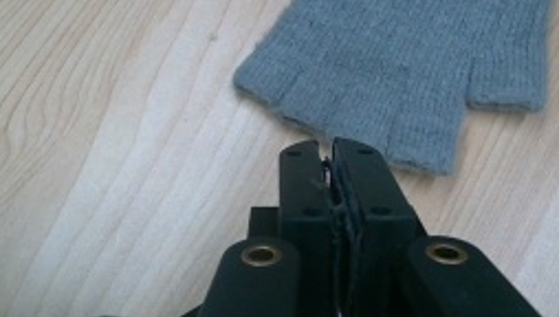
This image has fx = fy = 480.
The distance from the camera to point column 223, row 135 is 193 mm.
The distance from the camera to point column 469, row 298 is 64 mm.
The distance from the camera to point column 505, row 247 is 169 mm.
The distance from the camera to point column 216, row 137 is 193 mm.
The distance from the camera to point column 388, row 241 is 82 mm.
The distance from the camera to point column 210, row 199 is 183 mm.
